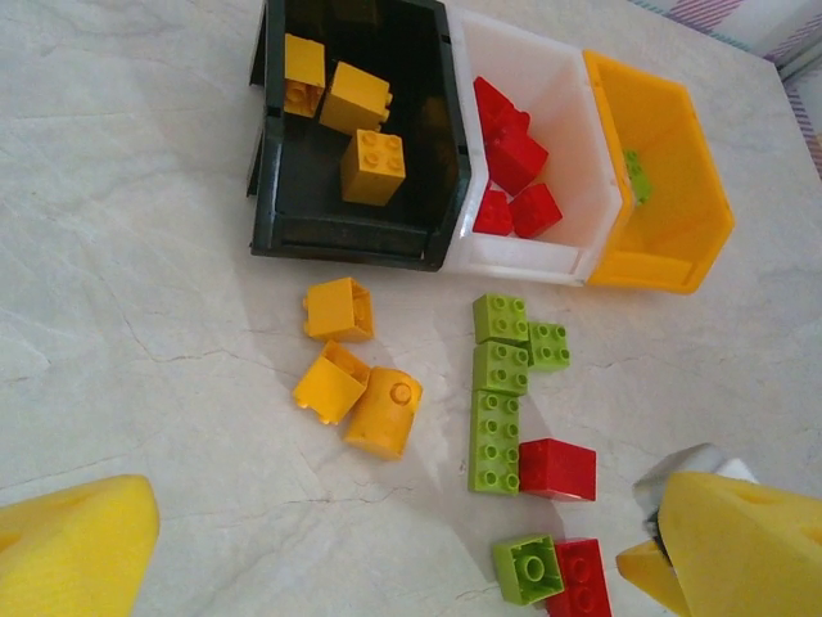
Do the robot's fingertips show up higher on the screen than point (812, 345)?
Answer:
No
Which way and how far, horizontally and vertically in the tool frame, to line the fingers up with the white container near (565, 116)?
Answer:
Right by 13 cm / up by 4 cm
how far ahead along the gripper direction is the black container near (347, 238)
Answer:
Approximately 22 cm
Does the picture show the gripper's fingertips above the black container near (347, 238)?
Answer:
No
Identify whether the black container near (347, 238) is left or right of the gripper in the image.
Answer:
Left
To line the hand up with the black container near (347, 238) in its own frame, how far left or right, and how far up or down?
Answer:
Left by 3 cm / down by 2 cm
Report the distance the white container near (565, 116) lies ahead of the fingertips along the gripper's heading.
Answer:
Approximately 35 cm
